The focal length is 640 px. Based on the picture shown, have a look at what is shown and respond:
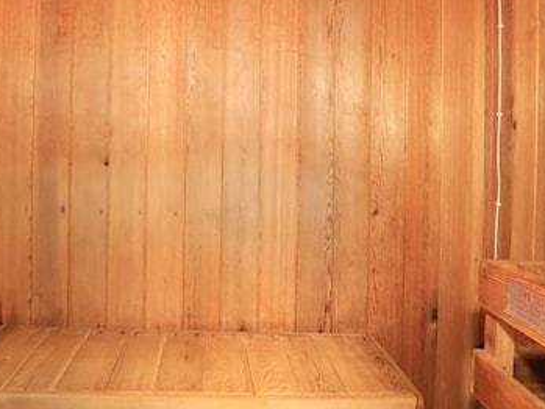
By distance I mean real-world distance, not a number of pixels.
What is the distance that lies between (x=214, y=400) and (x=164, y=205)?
2.69 feet

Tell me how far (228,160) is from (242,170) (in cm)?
6

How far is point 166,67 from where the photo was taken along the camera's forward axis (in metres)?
2.24

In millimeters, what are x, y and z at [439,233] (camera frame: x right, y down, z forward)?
(595, 105, 2289)

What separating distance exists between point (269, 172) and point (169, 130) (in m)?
0.38

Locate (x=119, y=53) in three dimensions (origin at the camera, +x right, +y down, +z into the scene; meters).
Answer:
(-0.53, -0.52, 2.23)

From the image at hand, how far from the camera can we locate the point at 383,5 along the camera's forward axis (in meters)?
2.29

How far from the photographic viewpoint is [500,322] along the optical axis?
4.54ft

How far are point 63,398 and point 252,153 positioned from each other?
1049mm

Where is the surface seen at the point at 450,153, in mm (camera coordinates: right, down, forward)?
(629, -177, 2290)

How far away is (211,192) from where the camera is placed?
224 cm

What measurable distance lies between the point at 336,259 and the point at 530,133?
0.76 m

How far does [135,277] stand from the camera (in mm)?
2223

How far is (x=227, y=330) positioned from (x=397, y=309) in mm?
615

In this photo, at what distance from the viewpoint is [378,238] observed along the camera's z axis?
7.46ft

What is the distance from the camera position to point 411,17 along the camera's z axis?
229 centimetres

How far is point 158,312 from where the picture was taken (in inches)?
87.5

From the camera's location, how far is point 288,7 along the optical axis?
7.44 feet
